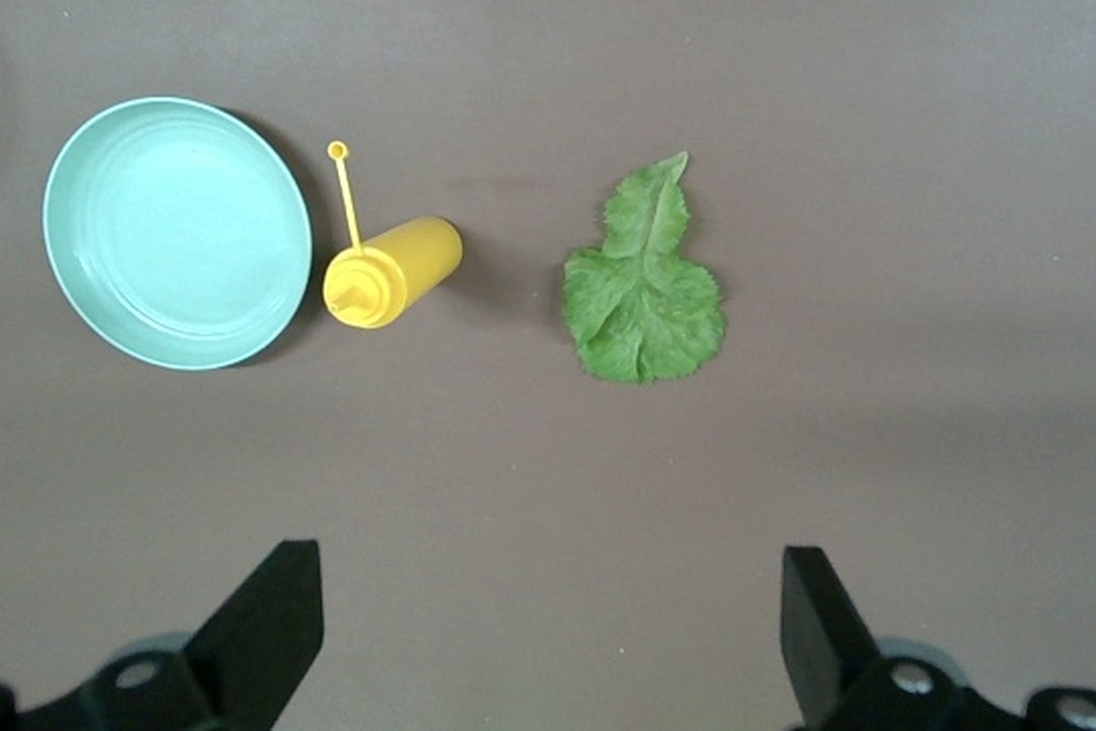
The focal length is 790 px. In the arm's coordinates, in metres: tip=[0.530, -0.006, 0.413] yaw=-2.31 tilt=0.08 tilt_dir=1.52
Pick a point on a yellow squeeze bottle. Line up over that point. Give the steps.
Yellow squeeze bottle: pixel (396, 272)
Going straight down, the gripper lands at: (625, 268)
Gap right in the picture: about -0.124 m
Gap up in the picture: about 0.018 m
Picture right, in the arm's axes = (cos(yaw), sin(yaw)) = (cos(-2.31), sin(-2.31)) = (-0.674, -0.739)
Picture up, in the arm's axes = (-sin(yaw), cos(yaw)) = (0.739, -0.674)
Move = gap right * picture right + gap up * picture up = -0.124 * (-0.674, -0.739) + 0.018 * (0.739, -0.674) = (0.097, 0.080) m
Goal = tip + move = (0.530, -0.006) + (0.097, 0.080) = (0.627, 0.074) m
Distance to move = sqrt(0.097^2 + 0.080^2) = 0.126 m
Lined up already (within 0.02 m)? 0.126 >= 0.02, so no
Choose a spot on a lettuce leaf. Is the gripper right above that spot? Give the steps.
Lettuce leaf: pixel (645, 286)
Going straight down, the gripper lands at: (625, 268)
Gap right in the picture: about 0.014 m
Gap up in the picture: about -0.013 m
Picture right, in the arm's axes = (cos(yaw), sin(yaw)) = (cos(-2.31), sin(-2.31)) = (-0.674, -0.739)
Picture up, in the arm's axes = (-sin(yaw), cos(yaw)) = (0.739, -0.674)
Move = gap right * picture right + gap up * picture up = 0.014 * (-0.674, -0.739) + (-0.013) * (0.739, -0.674) = (-0.019, -0.002) m
Goal = tip + move = (0.530, -0.006) + (-0.019, -0.002) = (0.511, -0.008) m
Distance to move = sqrt((-0.019)^2 + (-0.002)^2) = 0.019 m
Lined up (within 0.02 m)? 0.019 < 0.02, so yes
